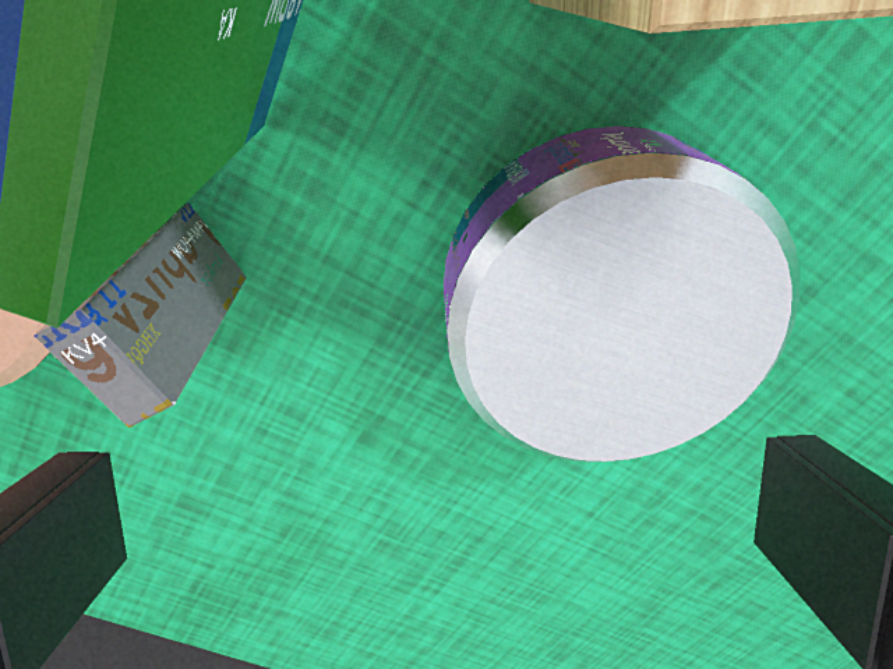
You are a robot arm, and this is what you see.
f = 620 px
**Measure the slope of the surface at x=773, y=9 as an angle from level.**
1°.

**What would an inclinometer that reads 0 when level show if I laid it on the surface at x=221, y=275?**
90°.

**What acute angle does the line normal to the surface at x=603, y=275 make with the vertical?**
0°.

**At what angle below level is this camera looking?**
60°.

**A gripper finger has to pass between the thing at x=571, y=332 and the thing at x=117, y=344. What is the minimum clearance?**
5.5 cm.

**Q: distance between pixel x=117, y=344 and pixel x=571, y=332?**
9.5 cm.

